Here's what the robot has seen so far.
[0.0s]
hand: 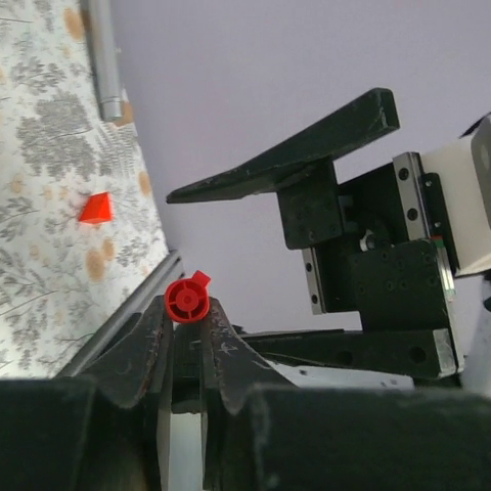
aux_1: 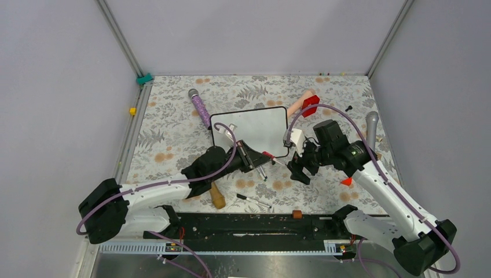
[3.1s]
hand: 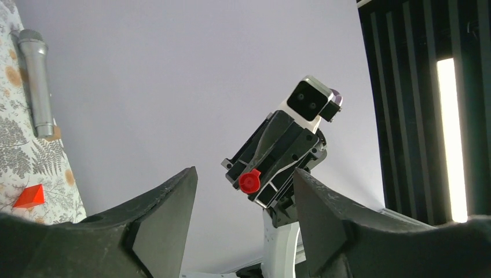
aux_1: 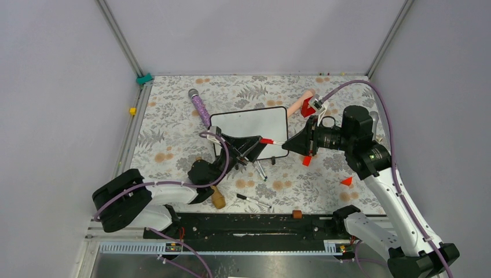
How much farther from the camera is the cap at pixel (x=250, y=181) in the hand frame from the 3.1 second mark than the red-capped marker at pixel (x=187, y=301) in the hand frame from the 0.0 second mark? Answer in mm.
83mm

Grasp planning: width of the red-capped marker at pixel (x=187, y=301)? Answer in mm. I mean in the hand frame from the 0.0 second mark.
13mm

